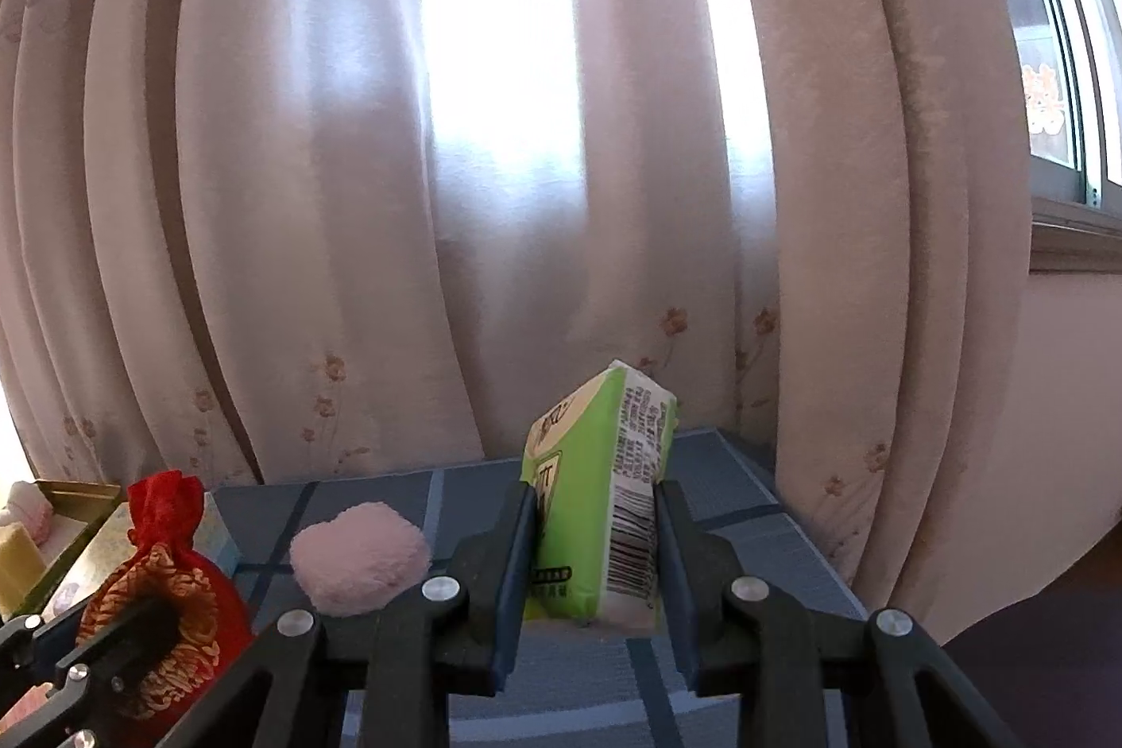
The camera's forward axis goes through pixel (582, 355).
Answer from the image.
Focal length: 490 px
Query: In metres, what is the displacement from the camera's optical center to the green tissue pack? Use the axes x right, y down, z forward.
Result: (0.001, 0.021, 0.113)
Query: Assuming the axes x right, y down, z forward, what is the location of the pink fluffy puff in metres relative to the camera?
Result: (-0.114, 0.093, 0.199)
